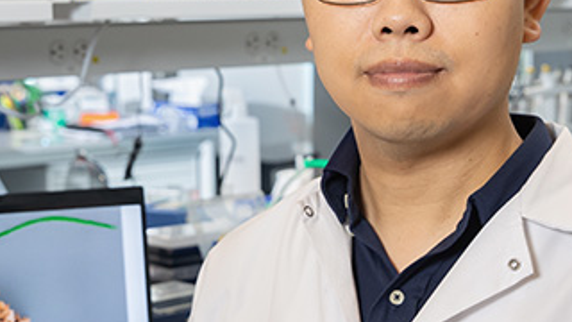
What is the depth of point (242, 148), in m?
3.46
